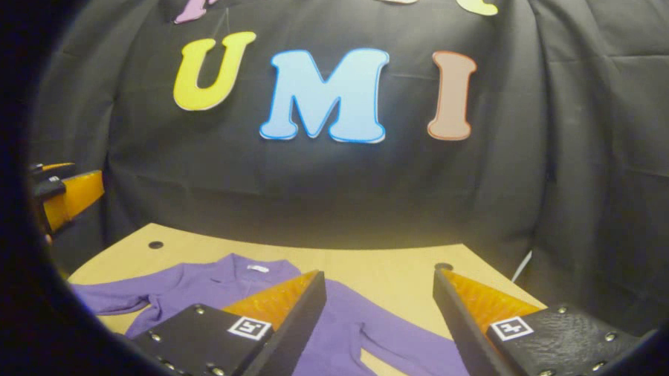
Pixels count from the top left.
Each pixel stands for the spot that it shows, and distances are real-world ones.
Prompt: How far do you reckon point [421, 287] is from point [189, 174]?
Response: Best guess: 77.8 centimeters.

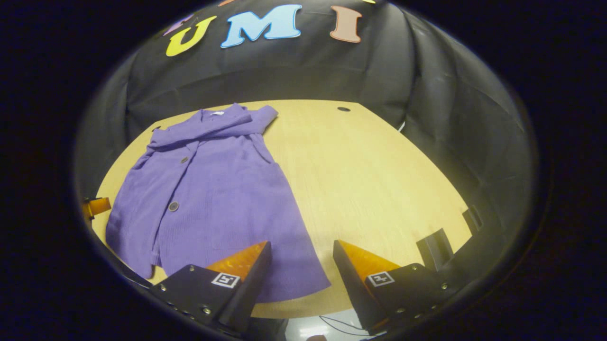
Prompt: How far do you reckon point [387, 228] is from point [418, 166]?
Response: Best guess: 22.0 centimeters.

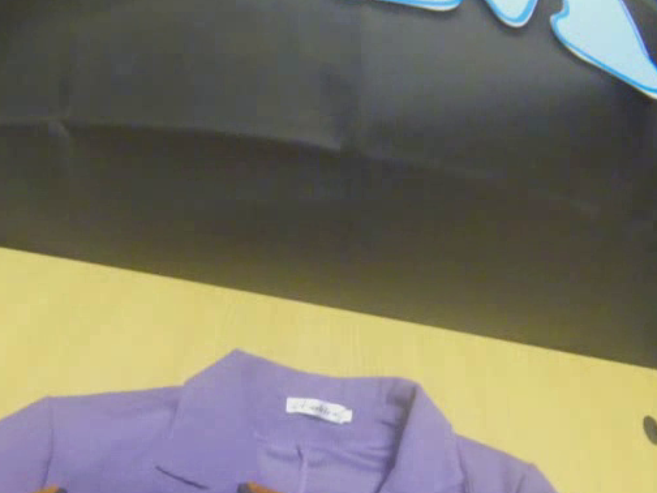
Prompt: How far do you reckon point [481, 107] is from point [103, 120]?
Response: Best guess: 37.2 centimeters.

